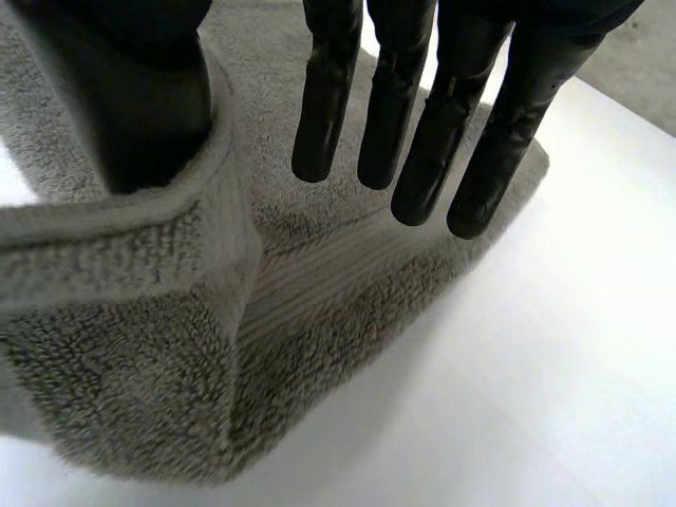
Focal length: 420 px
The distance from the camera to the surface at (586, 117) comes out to 0.49 meters.
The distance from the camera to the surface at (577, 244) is 0.32 meters.
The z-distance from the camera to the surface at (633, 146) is 0.47 meters.
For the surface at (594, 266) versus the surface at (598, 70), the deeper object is the surface at (598, 70).
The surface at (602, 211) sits 0.36 meters from the camera.
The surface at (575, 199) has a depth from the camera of 0.37 meters.
